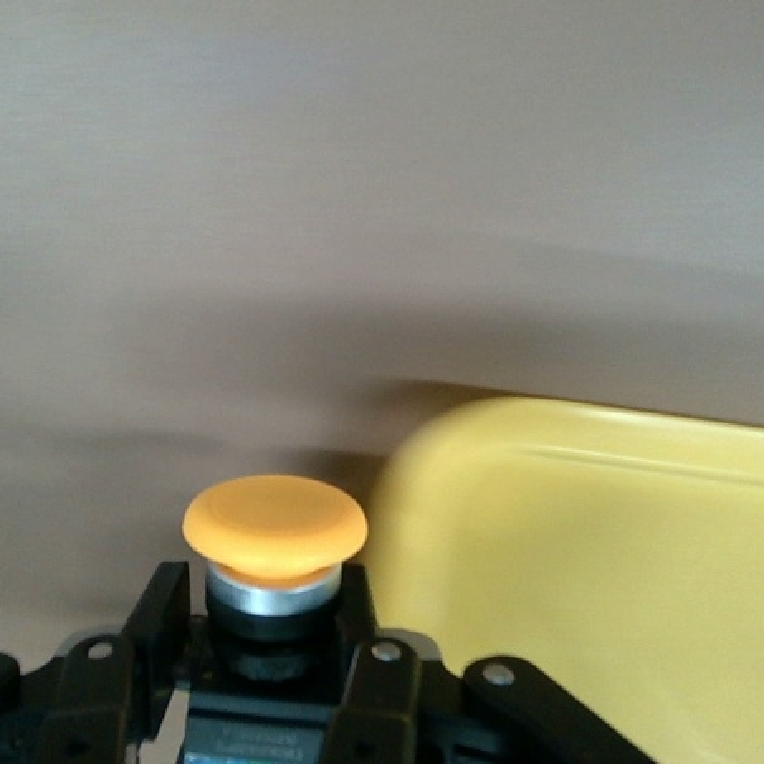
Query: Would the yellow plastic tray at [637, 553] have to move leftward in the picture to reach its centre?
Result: yes
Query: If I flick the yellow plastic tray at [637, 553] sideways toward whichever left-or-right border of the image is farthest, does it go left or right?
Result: left
